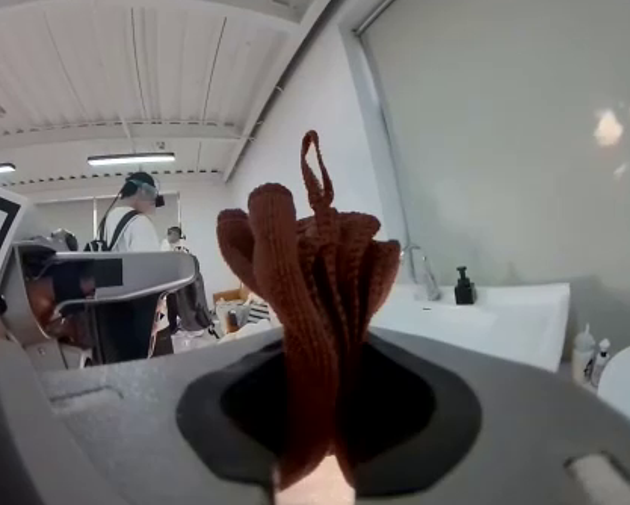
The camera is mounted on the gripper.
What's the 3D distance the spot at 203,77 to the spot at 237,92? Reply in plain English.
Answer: About 1.5 feet, straight-line.
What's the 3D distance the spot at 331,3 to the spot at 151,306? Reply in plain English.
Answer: About 7.0 feet, straight-line.
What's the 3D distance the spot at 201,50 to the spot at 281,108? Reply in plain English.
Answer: About 3.1 feet, straight-line.
